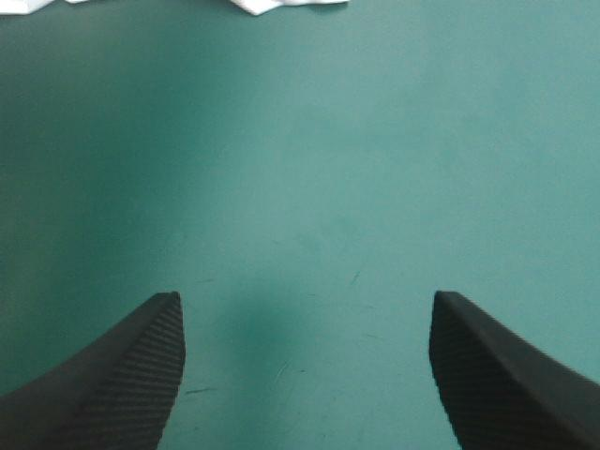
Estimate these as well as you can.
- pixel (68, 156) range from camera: 36 cm
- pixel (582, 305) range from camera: 38 cm
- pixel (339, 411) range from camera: 34 cm
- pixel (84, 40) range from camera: 38 cm
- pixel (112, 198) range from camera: 36 cm
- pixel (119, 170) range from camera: 36 cm
